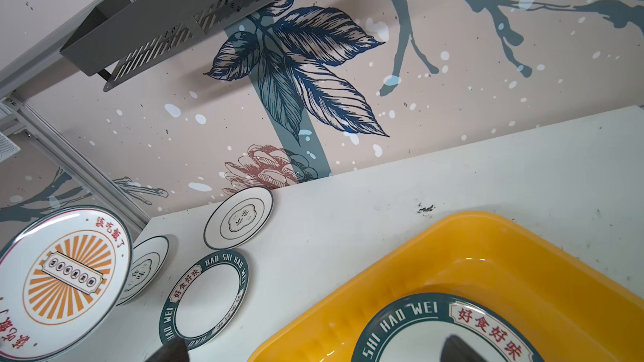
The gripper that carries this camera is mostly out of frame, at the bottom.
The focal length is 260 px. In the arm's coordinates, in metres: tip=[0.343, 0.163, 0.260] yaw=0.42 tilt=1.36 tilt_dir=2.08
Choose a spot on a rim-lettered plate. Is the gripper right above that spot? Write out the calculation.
Rim-lettered plate: at (53, 283)
Where the gripper would land: below the picture
Error right in the picture ≈ -0.370 m
Error up in the picture ≈ 0.141 m
Picture right, in the arm's axes = (cos(yaw), sin(yaw)) = (cos(0.42), sin(0.42)) = (0.913, 0.408)
Picture up, in the arm's axes = (-sin(yaw), cos(yaw)) = (-0.408, 0.913)
Move = error right × picture right + error up × picture up = -0.370 × (0.913, 0.408) + 0.141 × (-0.408, 0.913) = (-0.395, -0.022) m
New position = tip + move = (0.343, 0.163) + (-0.395, -0.022) = (-0.052, 0.141) m
Length of the move = √((-0.395)² + (-0.022)²) = 0.396 m
Lined up (within 0.02 m)? 0.396 ≥ 0.02, so no
